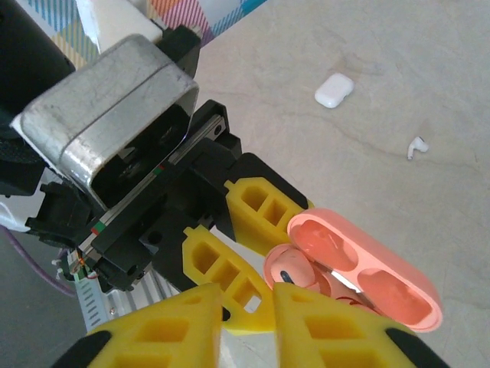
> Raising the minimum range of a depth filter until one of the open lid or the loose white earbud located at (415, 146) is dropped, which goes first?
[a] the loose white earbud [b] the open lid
b
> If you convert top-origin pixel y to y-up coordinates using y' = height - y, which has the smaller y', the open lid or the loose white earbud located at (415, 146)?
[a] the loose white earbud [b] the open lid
b
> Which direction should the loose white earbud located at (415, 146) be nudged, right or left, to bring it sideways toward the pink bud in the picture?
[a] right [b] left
b
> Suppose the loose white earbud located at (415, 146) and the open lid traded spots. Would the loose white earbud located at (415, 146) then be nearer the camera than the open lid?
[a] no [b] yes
b
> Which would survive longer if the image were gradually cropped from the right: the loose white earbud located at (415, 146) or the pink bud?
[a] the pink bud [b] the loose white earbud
a
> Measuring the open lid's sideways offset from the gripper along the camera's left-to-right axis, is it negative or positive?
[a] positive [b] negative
a
